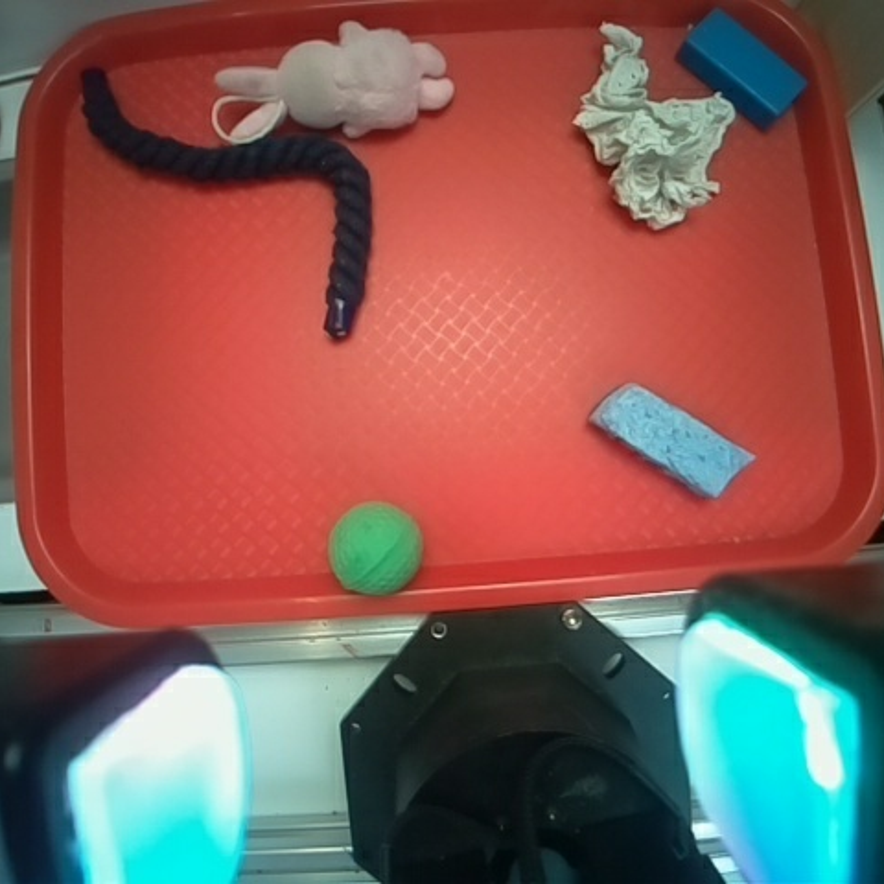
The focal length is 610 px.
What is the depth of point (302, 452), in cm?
28.3
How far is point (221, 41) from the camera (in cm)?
28.9
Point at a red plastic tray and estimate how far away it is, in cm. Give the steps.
Pixel: (74, 553)
Edges: (11, 324), (870, 275)
Size in the image = √((870 − 11)² + (324 − 275)²) = 860 px
True size ≈ 41.0 cm
Depth = focal length × true size / size in the image = 610 × 41.0 / 860 = 29.1 cm
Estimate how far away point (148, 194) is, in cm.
28.8
